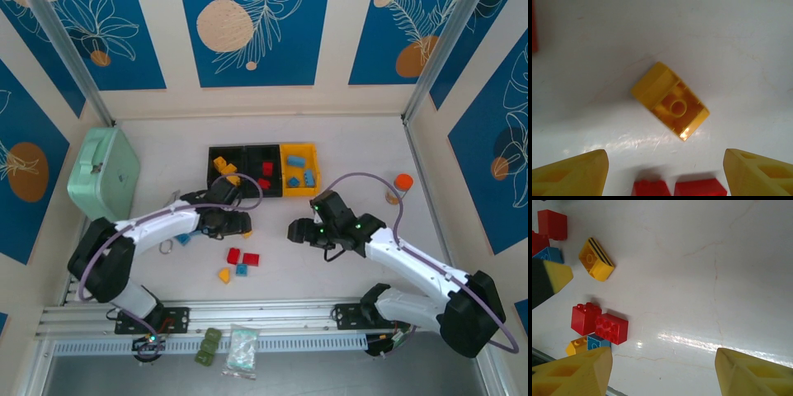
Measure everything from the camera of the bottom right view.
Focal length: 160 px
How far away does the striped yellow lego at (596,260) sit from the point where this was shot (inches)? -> From the lens, the striped yellow lego at (596,260) is about 9.1 in away.
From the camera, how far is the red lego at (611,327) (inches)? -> From where the picture was taken, the red lego at (611,327) is about 8.9 in away.
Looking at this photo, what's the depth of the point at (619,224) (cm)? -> The point at (619,224) appears at a camera distance of 22.3 cm.
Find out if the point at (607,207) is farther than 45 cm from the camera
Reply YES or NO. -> NO
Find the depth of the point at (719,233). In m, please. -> The range from the camera to the point at (719,233) is 0.159 m.
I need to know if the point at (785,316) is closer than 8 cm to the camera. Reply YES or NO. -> NO
